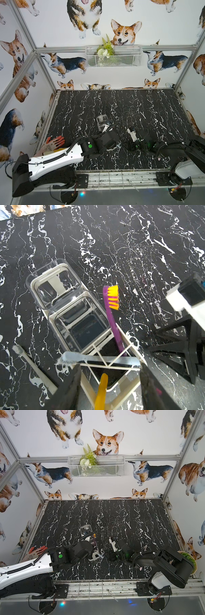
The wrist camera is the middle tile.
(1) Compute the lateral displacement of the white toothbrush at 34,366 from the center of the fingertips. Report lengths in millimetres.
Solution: left by 160 mm
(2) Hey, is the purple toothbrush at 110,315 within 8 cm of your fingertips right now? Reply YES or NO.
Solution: YES
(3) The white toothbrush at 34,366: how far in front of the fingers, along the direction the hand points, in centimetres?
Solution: 9.7 cm
